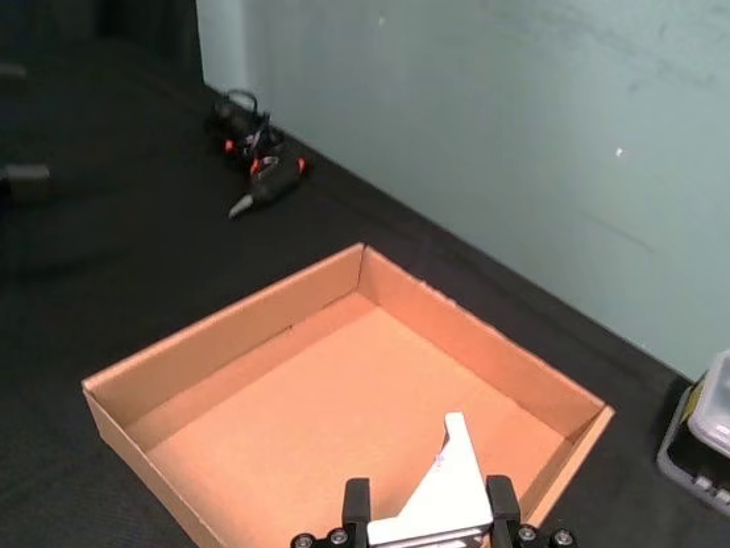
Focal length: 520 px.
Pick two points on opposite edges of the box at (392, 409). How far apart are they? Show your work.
True span ≈ 21.1 cm
Edges: (175, 517), (519, 348)
Apparent span = √((519 - 175)² + (517 - 348)²) = 383 px
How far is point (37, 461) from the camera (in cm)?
25.4
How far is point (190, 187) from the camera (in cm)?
45.8
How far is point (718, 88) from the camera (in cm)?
51.8
